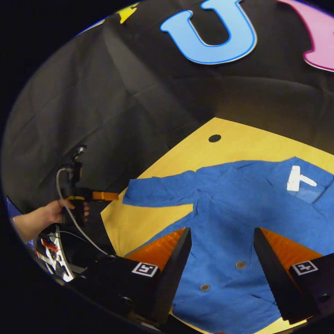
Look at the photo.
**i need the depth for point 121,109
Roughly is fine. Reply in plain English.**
Close to 80 cm.

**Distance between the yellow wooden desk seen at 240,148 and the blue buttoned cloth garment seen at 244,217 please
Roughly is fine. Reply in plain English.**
Estimated: 29 cm.

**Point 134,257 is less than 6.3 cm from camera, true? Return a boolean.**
False

